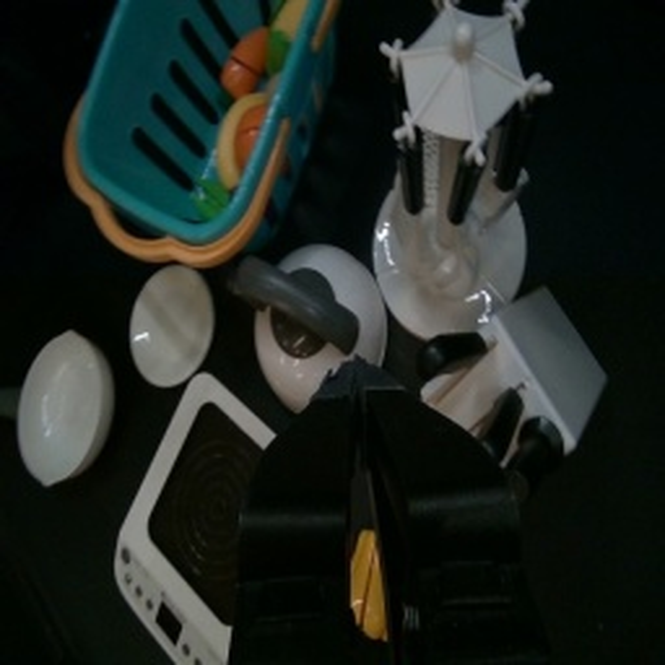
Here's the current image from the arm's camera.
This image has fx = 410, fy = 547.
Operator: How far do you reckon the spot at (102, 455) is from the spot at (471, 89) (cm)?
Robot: 41.5 cm
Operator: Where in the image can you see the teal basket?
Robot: (196, 118)
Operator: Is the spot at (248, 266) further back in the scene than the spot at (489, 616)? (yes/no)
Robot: yes
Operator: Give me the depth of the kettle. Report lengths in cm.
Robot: 28.8 cm
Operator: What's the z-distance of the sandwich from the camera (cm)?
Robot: I'd need a view that shows the sandwich, and this one doesn't.
